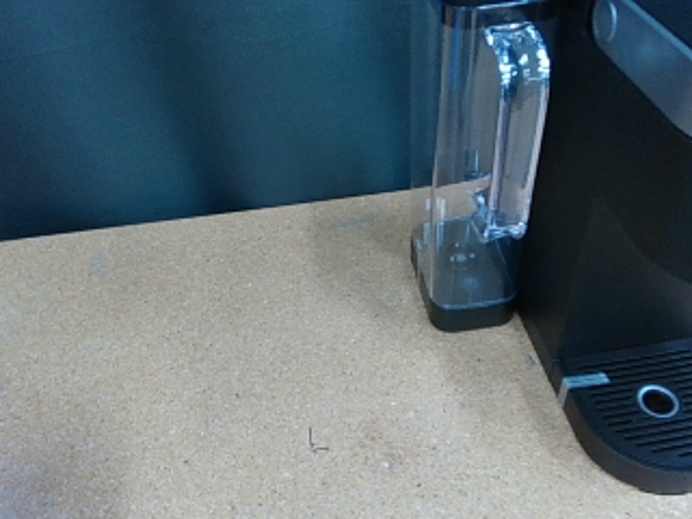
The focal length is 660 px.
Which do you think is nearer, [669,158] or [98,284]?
[669,158]

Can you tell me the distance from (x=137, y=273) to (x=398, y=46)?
0.340 metres

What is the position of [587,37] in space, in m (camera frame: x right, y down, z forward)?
(0.133, -0.128, 0.386)

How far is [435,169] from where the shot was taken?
0.476 metres

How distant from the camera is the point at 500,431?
0.509m

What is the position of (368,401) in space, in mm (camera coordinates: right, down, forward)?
(10, 115, 535)

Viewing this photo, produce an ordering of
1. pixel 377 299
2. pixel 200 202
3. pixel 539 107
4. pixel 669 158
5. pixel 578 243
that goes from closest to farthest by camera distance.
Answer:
pixel 669 158, pixel 539 107, pixel 578 243, pixel 377 299, pixel 200 202

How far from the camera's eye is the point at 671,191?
33.0 centimetres

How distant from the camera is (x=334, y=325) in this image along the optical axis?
59.6 centimetres

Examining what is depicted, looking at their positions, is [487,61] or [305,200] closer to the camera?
[487,61]

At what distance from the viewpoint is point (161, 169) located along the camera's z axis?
2.307 feet

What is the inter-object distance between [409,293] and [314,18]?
0.268m

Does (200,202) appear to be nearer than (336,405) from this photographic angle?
No

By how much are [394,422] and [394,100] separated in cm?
33.0

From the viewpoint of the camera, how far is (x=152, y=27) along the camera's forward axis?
0.606m

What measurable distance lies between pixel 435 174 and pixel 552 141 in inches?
3.25

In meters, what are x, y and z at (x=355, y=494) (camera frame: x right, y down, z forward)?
(-0.001, 0.169, 0.479)

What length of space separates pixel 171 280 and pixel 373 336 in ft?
0.698

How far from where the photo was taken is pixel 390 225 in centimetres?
69.4

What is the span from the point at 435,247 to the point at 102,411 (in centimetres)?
30.2

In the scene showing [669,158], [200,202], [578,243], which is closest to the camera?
[669,158]

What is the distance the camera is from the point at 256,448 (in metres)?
0.510

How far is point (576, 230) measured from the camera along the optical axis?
445 millimetres
